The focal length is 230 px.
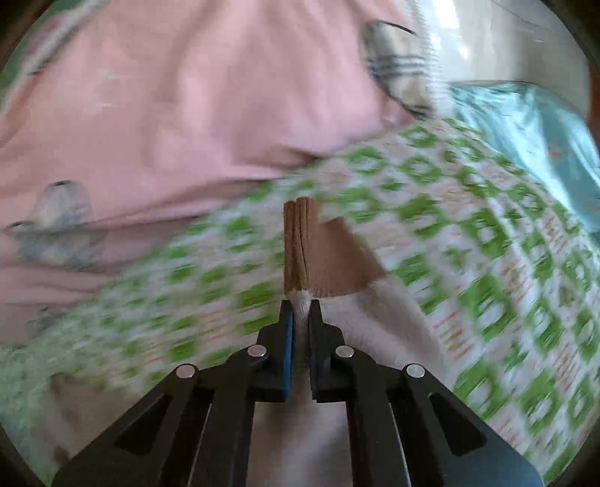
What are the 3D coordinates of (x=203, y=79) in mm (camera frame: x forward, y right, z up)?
(199, -109, 195)

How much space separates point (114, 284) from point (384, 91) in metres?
0.496

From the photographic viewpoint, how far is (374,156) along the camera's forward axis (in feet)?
0.794

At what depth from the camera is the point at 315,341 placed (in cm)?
8.6

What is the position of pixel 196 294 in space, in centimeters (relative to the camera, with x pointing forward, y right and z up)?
(22.0, -10.5, -5.0)

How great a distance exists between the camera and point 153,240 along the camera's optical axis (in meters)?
0.272

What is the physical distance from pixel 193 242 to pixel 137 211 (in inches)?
3.35

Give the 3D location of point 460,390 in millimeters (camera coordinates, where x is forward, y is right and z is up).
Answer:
(97, 104, -92)

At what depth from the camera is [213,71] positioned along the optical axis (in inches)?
7.79

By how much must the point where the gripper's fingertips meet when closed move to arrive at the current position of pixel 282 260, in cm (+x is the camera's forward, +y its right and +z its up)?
(7.8, -1.4, 2.4)

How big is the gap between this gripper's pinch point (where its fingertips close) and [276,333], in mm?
38

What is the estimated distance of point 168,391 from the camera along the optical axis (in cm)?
5.5

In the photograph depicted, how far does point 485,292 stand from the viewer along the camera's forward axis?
0.405 ft

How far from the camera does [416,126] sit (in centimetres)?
25.0

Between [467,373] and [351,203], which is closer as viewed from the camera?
[467,373]

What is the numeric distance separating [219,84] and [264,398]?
29.0 centimetres

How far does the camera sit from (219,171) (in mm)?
252

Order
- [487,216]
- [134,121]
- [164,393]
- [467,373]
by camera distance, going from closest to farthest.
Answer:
[164,393] → [467,373] → [487,216] → [134,121]

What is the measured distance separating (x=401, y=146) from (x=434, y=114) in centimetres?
13.5

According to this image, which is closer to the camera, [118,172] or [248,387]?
[248,387]

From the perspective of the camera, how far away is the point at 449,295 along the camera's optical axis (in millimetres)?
135

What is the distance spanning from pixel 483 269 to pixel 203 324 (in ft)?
0.783

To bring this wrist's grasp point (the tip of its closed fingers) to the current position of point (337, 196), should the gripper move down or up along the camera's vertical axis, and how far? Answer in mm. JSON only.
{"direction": "up", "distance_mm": 87}

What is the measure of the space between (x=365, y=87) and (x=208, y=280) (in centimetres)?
31.7

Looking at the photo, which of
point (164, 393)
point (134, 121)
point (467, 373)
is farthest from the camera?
point (134, 121)

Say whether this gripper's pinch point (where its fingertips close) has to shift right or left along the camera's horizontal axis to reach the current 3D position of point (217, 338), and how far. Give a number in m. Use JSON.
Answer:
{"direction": "left", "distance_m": 0.068}

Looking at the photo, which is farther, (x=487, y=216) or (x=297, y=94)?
(x=297, y=94)
